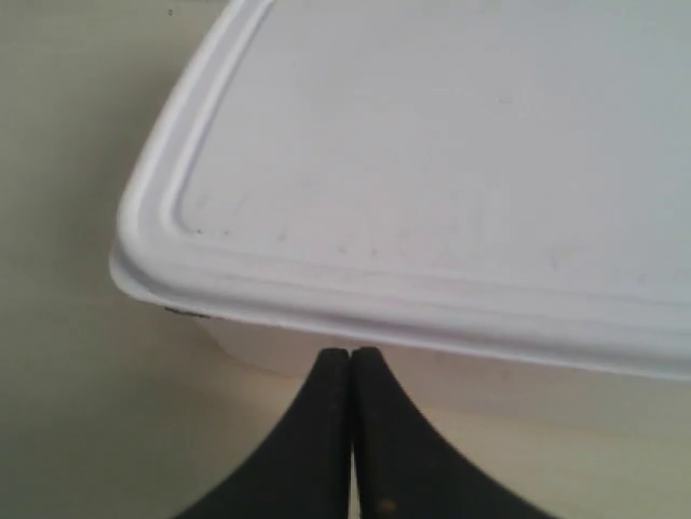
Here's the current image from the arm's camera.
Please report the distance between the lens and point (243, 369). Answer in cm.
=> roughly 17 cm
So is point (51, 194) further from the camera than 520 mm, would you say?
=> nope
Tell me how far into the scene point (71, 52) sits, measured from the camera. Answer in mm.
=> roughly 287 mm
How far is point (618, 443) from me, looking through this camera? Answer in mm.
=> roughly 139 mm
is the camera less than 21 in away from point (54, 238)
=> yep
